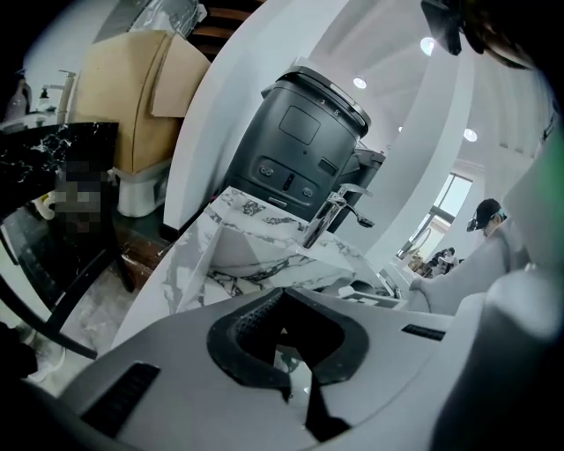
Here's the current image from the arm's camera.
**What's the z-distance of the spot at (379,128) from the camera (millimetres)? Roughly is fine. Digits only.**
3112

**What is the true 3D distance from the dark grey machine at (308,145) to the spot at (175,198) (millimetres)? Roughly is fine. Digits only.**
674

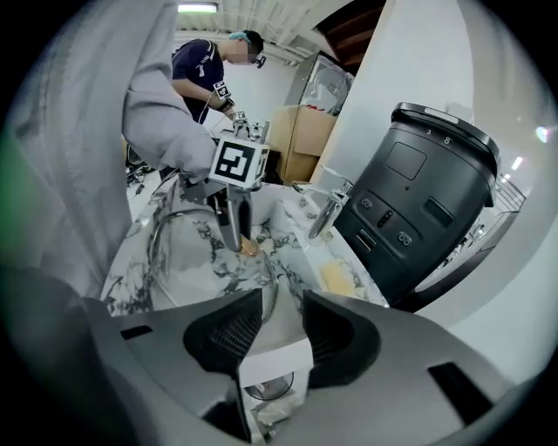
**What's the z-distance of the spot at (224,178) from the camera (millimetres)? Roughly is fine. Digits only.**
178

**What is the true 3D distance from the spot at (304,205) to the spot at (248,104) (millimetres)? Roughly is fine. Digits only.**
2005

